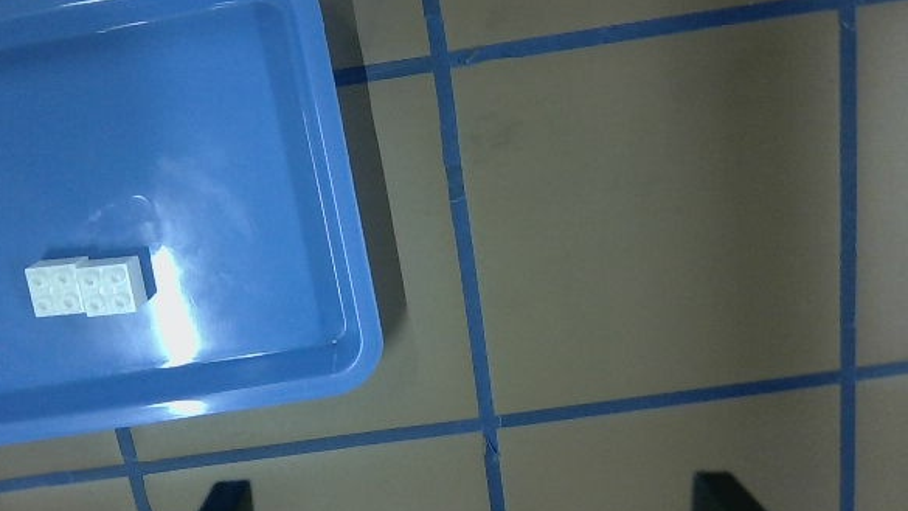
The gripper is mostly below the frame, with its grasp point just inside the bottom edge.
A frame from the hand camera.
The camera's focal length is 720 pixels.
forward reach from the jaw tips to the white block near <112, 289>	0.284 m
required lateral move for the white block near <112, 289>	Left
